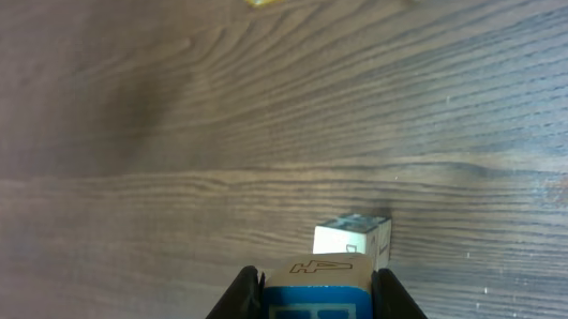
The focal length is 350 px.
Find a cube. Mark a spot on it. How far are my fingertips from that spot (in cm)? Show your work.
Where the fingertips would meet: pixel (328, 287), depth ≈ 9.5 cm
Cube: pixel (316, 300), depth ≈ 8.0 cm
Forward = object depth - fingertip depth = 8.0 - 9.5 = -1.5 cm
Right of the fingertips ≈ -0.3 cm
Down from the fingertips ≈ -0.3 cm
Straight-line distance = √(forward² + right² + down²) = √((-1.5)² + (-0.3)² + (-0.3)²) = 1.6 cm
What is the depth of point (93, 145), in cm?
35.9
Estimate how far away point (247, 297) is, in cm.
7.4
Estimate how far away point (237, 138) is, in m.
0.287
